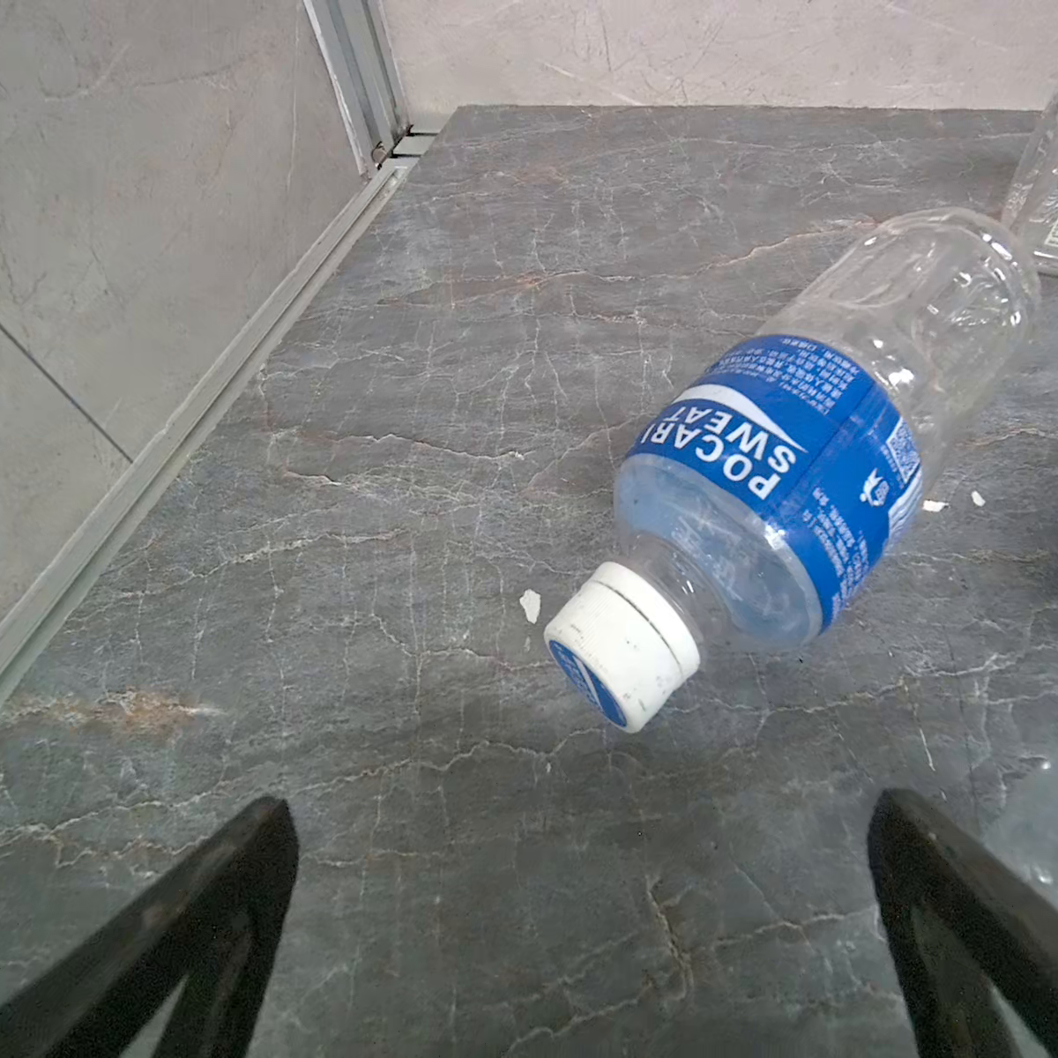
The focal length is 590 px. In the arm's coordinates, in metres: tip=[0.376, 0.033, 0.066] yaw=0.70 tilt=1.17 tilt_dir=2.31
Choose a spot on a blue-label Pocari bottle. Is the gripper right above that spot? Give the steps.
Blue-label Pocari bottle: pixel (770, 479)
Spot straight below the gripper: (601, 901)
Offset right in the picture ≈ 0.042 m
Offset up in the picture ≈ 0.061 m
Picture right, in the arm's axes = (cos(yaw), sin(yaw)) = (cos(0.70), sin(0.70)) = (0.765, 0.644)
Picture up, in the arm's axes = (-sin(yaw), cos(yaw)) = (-0.644, 0.765)
Move = offset right × picture right + offset up × picture up = 0.042 × (0.765, 0.644) + 0.061 × (-0.644, 0.765) = (-0.007, 0.074) m
New position = tip + move = (0.376, 0.033) + (-0.007, 0.074) = (0.369, 0.107) m
Distance to move = √((-0.007)² + 0.074²) = 0.074 m
Lined up (within 0.02 m)? 0.074 ≥ 0.02, so no
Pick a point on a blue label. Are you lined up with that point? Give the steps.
Blue label: pixel (787, 424)
Spot straight below the gripper: (601, 901)
Offset right in the picture ≈ 0.048 m
Offset up in the picture ≈ 0.074 m
Picture right, in the arm's axes = (cos(yaw), sin(yaw)) = (cos(0.70), sin(0.70)) = (0.765, 0.644)
Picture up, in the arm's axes = (-sin(yaw), cos(yaw)) = (-0.644, 0.765)
Move = offset right × picture right + offset up × picture up = 0.048 × (0.765, 0.644) + 0.074 × (-0.644, 0.765) = (-0.011, 0.088) m
New position = tip + move = (0.376, 0.033) + (-0.011, 0.088) = (0.365, 0.121) m
Distance to move = √((-0.011)² + 0.088²) = 0.089 m
Lined up (within 0.02 m)? 0.089 ≥ 0.02, so no
